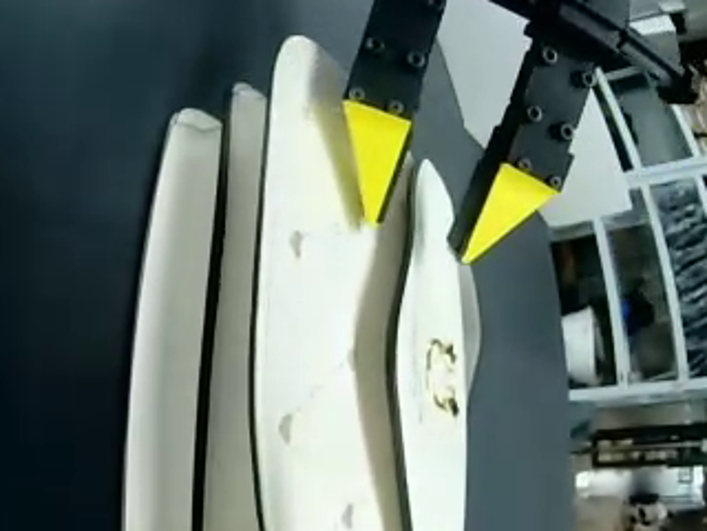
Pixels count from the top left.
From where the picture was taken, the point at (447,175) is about 38.6 centimetres away.
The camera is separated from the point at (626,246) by 264.8 centimetres.
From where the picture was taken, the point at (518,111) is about 14.8 centimetres away.
